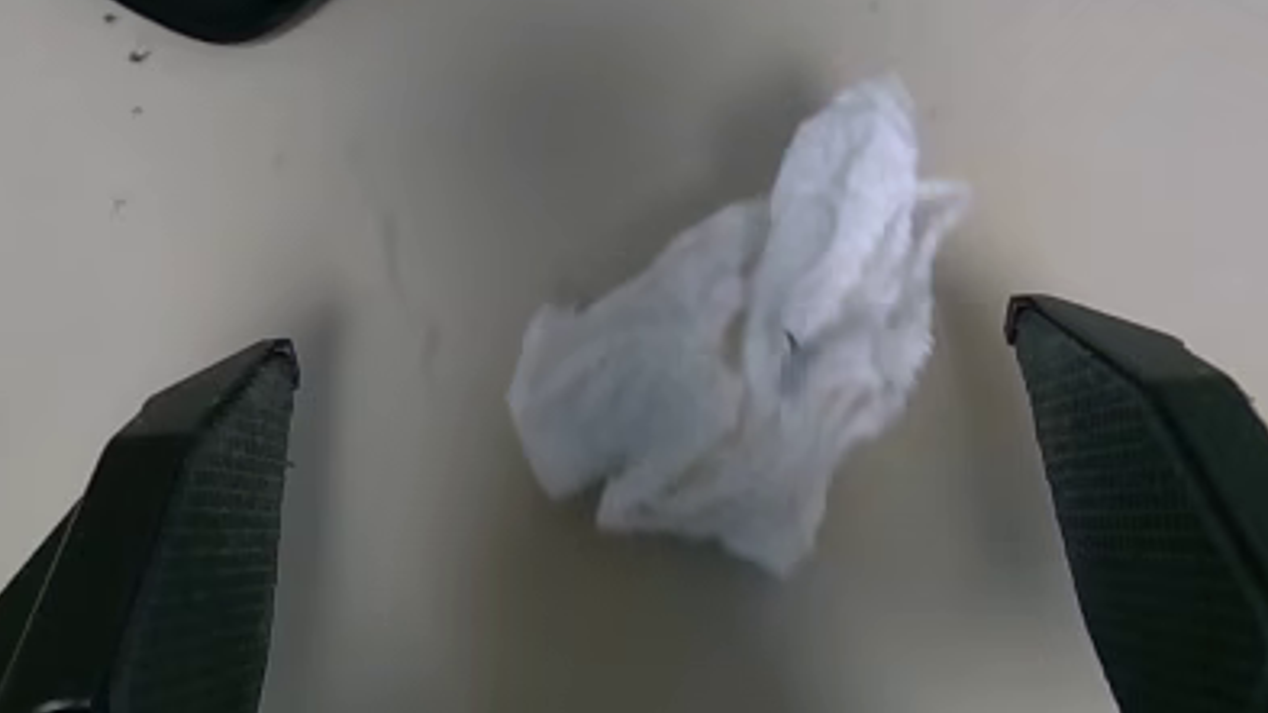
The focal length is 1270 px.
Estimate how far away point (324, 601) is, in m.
0.15
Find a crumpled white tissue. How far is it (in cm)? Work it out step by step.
Pixel: (753, 353)
Endpoints: (600, 487), (946, 237)
Apparent span = sqrt((946 - 600)^2 + (487 - 237)^2) = 427 px
Physical span: about 4.9 cm
Distance from the camera = focal length * physical span / apparent span = 1270 * 4.9 / 427 = 14.6 cm
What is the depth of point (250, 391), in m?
0.12
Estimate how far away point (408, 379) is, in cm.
15.6
